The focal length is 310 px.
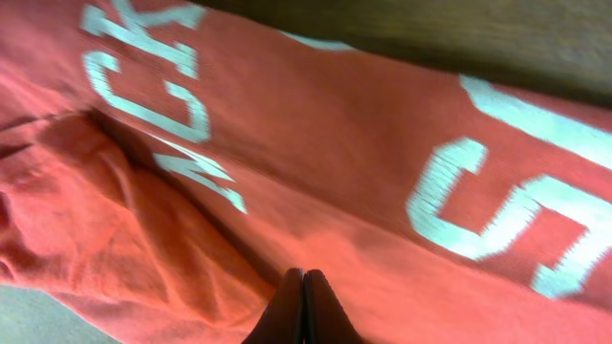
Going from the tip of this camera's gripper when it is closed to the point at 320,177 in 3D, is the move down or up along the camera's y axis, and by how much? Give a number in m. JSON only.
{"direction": "up", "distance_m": 0.033}

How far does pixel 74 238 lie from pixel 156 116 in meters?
0.101

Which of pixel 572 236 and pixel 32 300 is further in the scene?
pixel 32 300

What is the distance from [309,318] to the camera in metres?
0.065

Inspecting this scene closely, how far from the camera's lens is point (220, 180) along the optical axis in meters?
0.118

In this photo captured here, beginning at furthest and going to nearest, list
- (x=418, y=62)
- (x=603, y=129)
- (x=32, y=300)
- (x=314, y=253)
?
(x=32, y=300) → (x=314, y=253) → (x=418, y=62) → (x=603, y=129)

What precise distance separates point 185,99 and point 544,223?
11.3 centimetres

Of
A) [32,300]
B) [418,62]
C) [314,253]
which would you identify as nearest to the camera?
[418,62]

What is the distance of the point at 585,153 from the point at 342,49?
6.6 centimetres

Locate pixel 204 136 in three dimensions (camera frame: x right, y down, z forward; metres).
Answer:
(-0.034, -0.012, 0.108)

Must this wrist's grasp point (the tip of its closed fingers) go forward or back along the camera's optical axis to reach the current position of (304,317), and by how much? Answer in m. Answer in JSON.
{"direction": "back", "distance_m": 0.024}

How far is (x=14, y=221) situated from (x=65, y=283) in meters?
0.047

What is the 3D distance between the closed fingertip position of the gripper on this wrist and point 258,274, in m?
0.044

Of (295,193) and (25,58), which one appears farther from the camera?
(25,58)

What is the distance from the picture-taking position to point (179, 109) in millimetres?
108

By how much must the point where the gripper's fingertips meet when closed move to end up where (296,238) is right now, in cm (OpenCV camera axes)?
(-0.2, -0.9, 2.2)

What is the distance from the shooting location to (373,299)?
0.370 ft

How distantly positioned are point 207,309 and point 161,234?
38 millimetres

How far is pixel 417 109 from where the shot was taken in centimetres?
8.4

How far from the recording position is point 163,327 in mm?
163

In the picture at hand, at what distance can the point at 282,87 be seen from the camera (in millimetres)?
94

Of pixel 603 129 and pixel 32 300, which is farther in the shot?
pixel 32 300

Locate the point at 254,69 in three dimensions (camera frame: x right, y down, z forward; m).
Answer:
(-0.015, -0.031, 0.095)

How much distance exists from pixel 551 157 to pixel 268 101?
3.03 inches

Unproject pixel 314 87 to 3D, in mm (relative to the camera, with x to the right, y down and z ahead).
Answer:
(3, -25, 91)

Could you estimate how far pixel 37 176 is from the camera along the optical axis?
0.155m

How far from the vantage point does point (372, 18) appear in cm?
9.5
